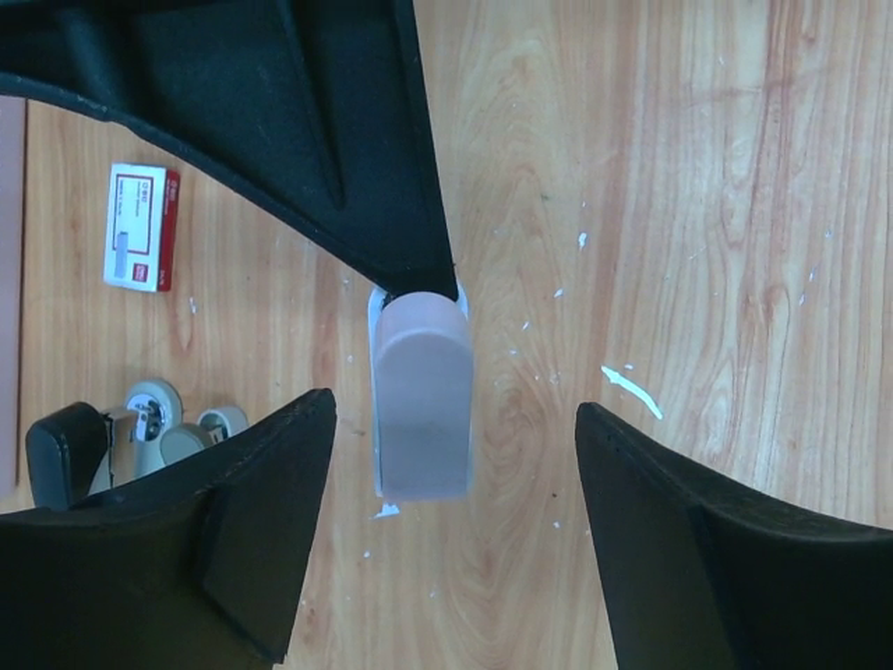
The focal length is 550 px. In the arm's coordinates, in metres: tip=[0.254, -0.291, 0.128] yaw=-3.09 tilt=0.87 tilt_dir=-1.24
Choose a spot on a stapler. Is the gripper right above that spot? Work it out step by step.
Stapler: at (422, 398)
Going straight down, the gripper lands at: (452, 407)
Gap right in the image ≈ 0.003 m
Gap up in the image ≈ 0.007 m
Image right, in the arm's axes = (cos(yaw), sin(yaw)) = (cos(-3.09), sin(-3.09)) = (-0.999, -0.052)
Image up, in the arm's axes = (-sin(yaw), cos(yaw)) = (0.052, -0.999)
Move = gap right × image right + gap up × image up = 0.003 × (-0.999, -0.052) + 0.007 × (0.052, -0.999) = (-0.003, -0.007) m
Target = tip + move = (0.254, -0.291) + (-0.003, -0.007) = (0.251, -0.298) m
Length of the move = √((-0.003)² + (-0.007)²) = 0.008 m
Lined up (within 0.02 m)? 0.008 < 0.02, so yes
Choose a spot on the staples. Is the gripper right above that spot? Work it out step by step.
Staples: at (136, 226)
Going straight down, the gripper lands at: (452, 407)
Gap right in the image ≈ -0.220 m
Gap up in the image ≈ 0.071 m
Image right, in the arm's axes = (cos(yaw), sin(yaw)) = (cos(-3.09), sin(-3.09)) = (-0.999, -0.052)
Image up, in the arm's axes = (-sin(yaw), cos(yaw)) = (0.052, -0.999)
Move = gap right × image right + gap up × image up = -0.220 × (-0.999, -0.052) + 0.071 × (0.052, -0.999) = (0.223, -0.059) m
Target = tip + move = (0.254, -0.291) + (0.223, -0.059) = (0.477, -0.350) m
Length of the move = √(0.223² + (-0.059)²) = 0.231 m
Lined up (within 0.02 m)? 0.231 ≥ 0.02, so no
